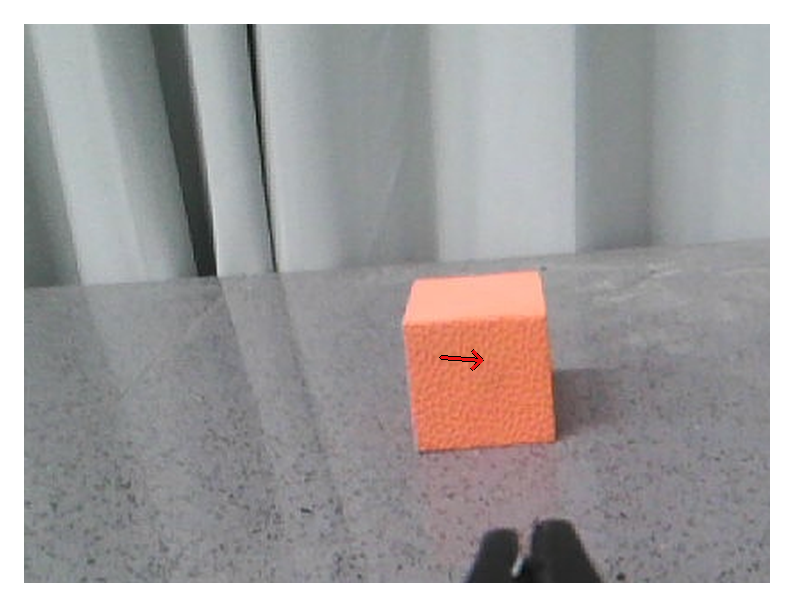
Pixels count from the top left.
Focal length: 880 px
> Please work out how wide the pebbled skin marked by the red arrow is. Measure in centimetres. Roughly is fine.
6 centimetres.
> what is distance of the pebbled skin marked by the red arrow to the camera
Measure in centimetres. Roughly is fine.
36 centimetres.
